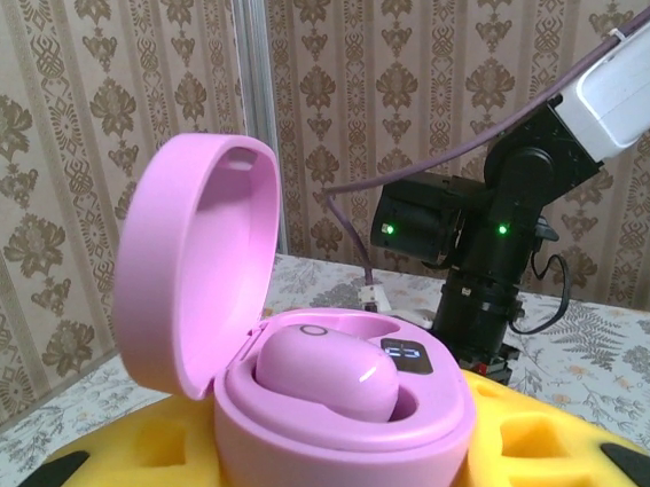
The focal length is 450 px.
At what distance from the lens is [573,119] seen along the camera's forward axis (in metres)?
0.287

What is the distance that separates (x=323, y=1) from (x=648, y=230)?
589 millimetres

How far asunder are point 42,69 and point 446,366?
570 mm

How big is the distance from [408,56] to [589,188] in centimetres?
32.7

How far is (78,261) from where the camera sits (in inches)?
21.92

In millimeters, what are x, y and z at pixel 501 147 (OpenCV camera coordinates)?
(124, -68, 310)

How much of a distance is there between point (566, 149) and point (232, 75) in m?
0.612

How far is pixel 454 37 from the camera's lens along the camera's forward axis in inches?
24.89

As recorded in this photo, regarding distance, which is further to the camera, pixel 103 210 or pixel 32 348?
pixel 103 210

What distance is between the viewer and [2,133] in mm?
463

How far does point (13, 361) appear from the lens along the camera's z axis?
19.75 inches

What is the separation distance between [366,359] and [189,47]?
71.5cm

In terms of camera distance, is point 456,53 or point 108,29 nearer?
point 108,29

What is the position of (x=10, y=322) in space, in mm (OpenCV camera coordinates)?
(-345, 87, 494)

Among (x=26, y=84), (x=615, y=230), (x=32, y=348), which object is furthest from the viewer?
(x=615, y=230)

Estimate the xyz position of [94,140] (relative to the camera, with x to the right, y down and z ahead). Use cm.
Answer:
(-28.6, -12.8, 55.5)

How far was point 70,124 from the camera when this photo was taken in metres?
0.525

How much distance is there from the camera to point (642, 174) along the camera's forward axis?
1.917 feet

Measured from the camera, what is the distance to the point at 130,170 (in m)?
0.606

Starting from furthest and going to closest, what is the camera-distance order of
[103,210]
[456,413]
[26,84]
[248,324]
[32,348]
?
[103,210] > [32,348] > [26,84] > [248,324] > [456,413]

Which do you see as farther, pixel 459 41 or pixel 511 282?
pixel 459 41

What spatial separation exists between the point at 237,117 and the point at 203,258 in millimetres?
752

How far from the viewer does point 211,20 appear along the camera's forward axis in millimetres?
700
